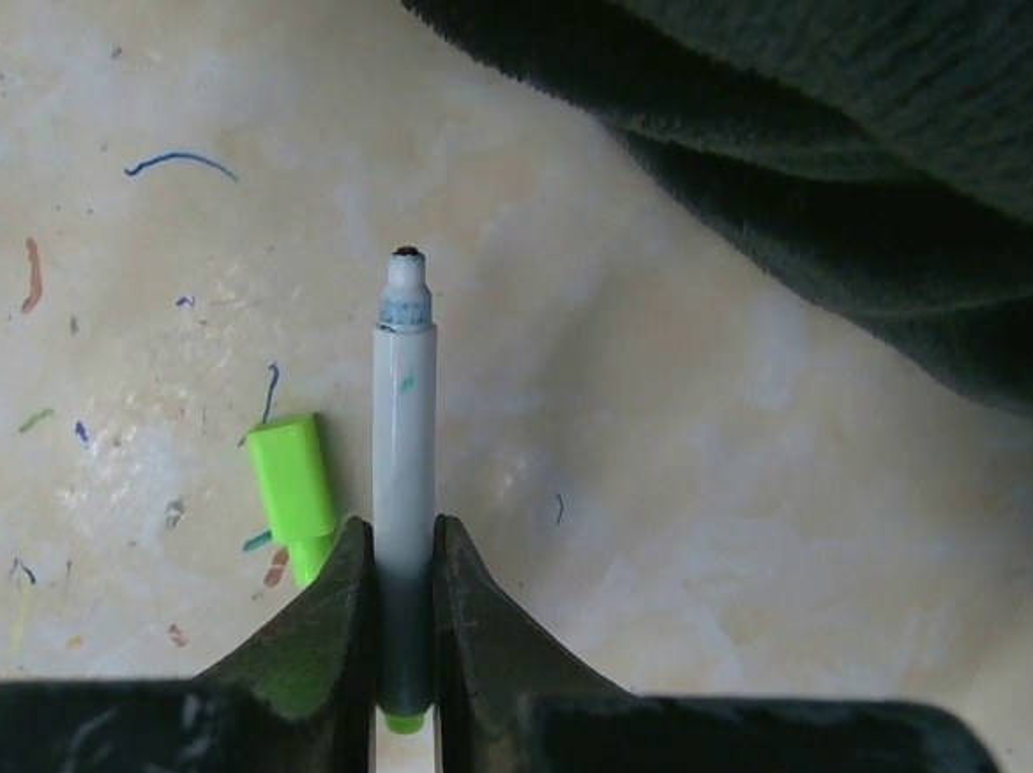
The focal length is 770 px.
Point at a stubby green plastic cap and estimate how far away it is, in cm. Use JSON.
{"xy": [285, 440], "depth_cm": 15.2}
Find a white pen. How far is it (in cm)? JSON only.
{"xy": [403, 392], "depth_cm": 10.6}
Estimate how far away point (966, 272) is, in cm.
10.4
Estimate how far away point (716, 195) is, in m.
0.136
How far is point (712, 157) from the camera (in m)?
0.131
